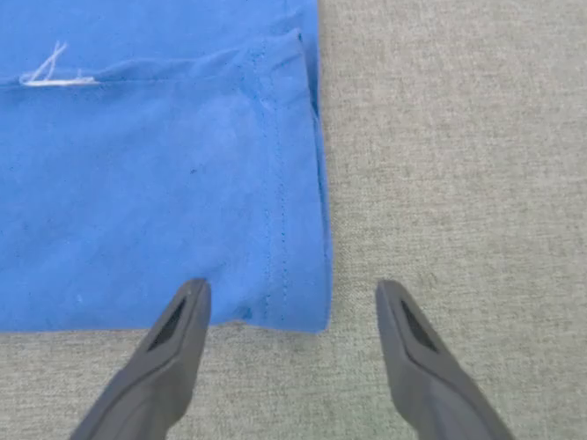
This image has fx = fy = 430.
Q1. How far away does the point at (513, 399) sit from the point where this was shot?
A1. 13.4 centimeters.

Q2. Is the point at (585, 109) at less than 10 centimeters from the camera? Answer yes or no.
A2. No.

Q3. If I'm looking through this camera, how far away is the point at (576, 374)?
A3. 13.6 centimeters.

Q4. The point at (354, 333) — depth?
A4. 13.8 centimeters.

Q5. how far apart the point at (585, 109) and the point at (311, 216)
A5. 11.6 centimeters.

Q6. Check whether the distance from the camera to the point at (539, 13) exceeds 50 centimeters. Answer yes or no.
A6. No.

